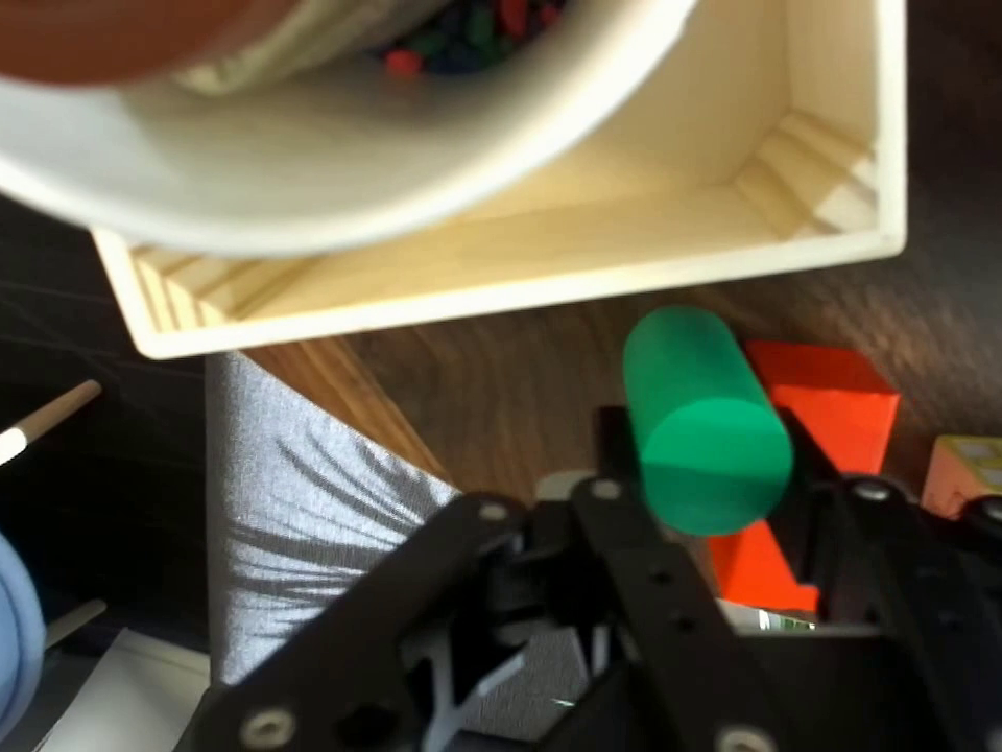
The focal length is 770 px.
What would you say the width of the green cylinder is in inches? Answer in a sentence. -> Measured across, the green cylinder comes to 1.0 inches.
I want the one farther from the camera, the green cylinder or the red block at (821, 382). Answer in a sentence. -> When the green cylinder and the red block at (821, 382) are compared by camera distance, the farther is the red block.
